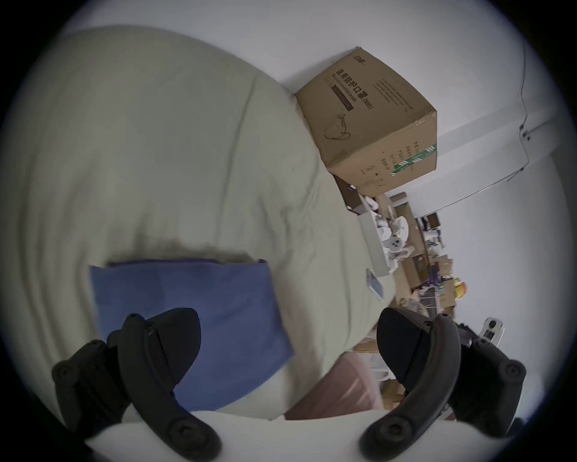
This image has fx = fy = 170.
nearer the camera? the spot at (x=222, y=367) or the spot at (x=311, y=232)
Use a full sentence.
For the spot at (x=222, y=367) versus the spot at (x=311, y=232), closer to the camera is the spot at (x=222, y=367).

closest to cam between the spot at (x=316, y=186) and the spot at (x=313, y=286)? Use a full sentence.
Of the spot at (x=313, y=286) and the spot at (x=316, y=186), the one nearer the lens is the spot at (x=313, y=286).

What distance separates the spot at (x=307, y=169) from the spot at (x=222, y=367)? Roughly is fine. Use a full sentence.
The distance of the spot at (x=307, y=169) from the spot at (x=222, y=367) is about 20 inches.

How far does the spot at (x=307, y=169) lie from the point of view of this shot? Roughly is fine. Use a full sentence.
The estimated depth of the spot at (x=307, y=169) from the camera is 20 inches.

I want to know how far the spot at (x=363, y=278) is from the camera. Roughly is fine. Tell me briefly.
The depth at the spot at (x=363, y=278) is 21 inches.

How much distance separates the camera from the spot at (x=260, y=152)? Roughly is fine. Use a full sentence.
In camera coordinates, the spot at (x=260, y=152) has a depth of 14 inches.

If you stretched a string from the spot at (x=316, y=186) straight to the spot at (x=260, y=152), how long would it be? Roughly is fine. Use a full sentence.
The segment joining the spot at (x=316, y=186) and the spot at (x=260, y=152) has a length of 8 inches.

